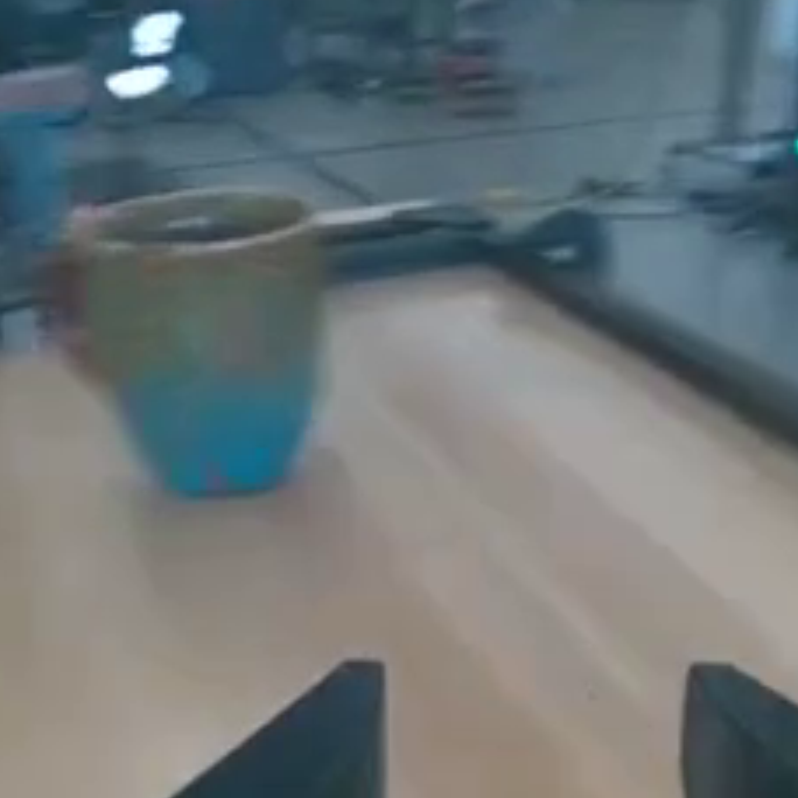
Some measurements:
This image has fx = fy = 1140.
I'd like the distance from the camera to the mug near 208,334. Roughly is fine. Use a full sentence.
The range from the camera to the mug near 208,334 is 44 centimetres.
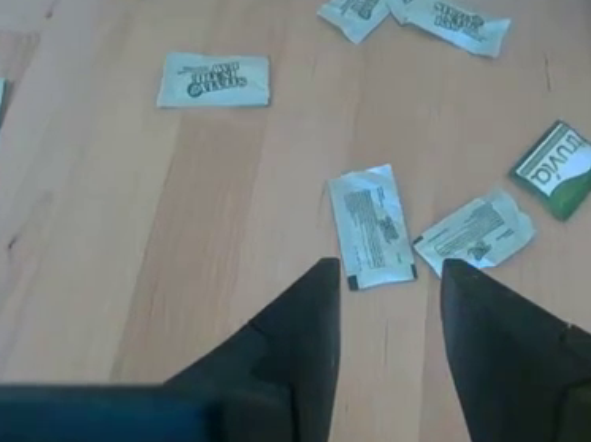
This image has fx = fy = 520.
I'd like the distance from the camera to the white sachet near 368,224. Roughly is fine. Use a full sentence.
The range from the camera to the white sachet near 368,224 is 27 centimetres.
